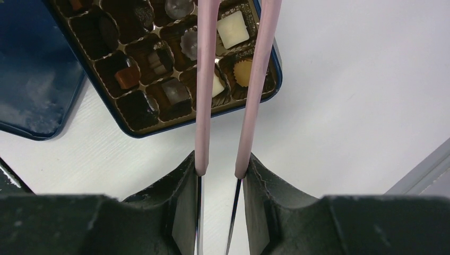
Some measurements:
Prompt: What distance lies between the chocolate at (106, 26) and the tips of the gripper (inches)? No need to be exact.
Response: approximately 7 in

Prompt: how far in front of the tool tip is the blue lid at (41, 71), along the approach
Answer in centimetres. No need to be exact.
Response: approximately 16 cm

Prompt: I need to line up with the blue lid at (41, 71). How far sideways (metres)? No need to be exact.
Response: left 0.24 m

